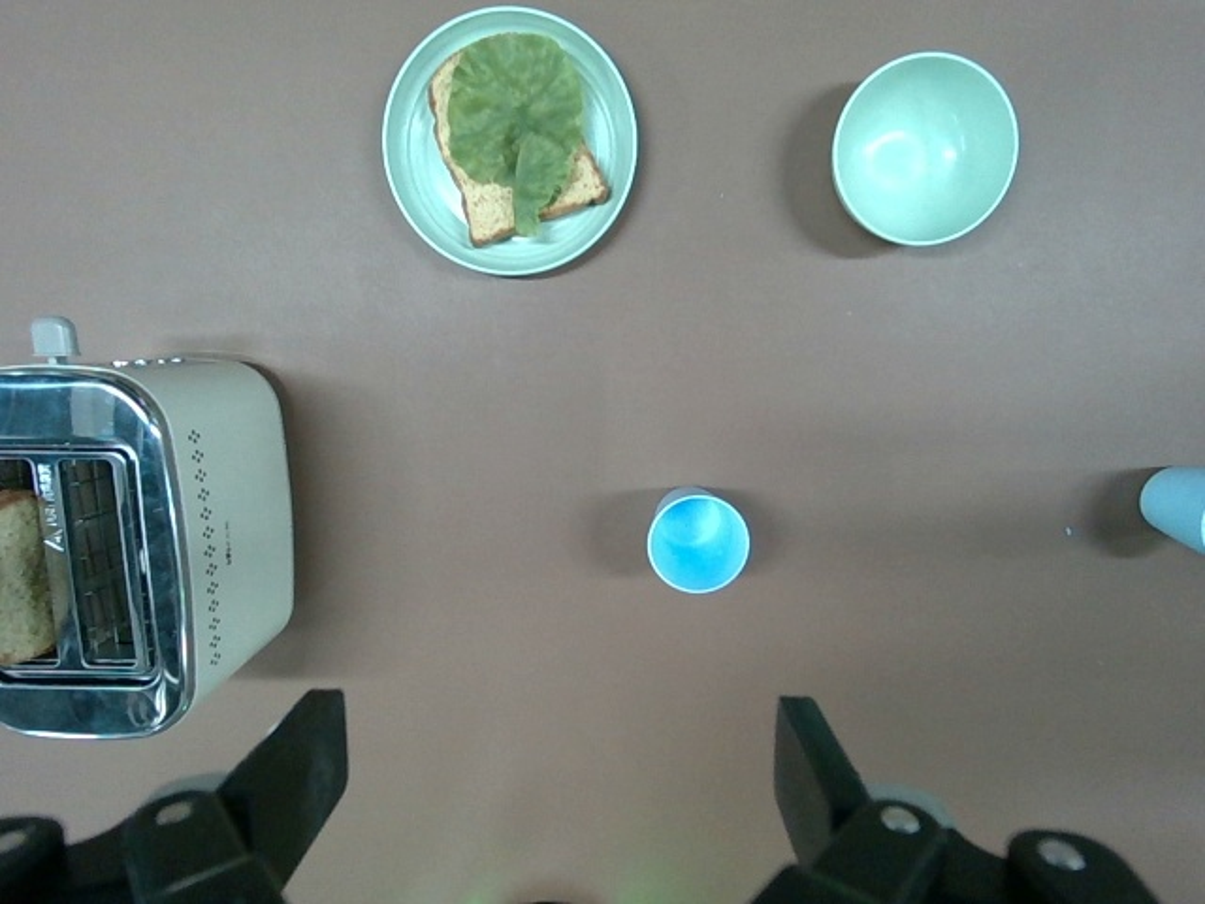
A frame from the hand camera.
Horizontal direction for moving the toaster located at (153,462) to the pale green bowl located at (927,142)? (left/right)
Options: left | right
right
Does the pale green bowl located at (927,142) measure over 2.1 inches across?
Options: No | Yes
Yes
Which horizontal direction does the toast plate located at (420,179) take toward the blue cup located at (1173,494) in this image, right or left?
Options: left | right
right
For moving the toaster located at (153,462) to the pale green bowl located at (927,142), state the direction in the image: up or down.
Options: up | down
up
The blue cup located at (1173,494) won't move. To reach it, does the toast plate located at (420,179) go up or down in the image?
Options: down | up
down
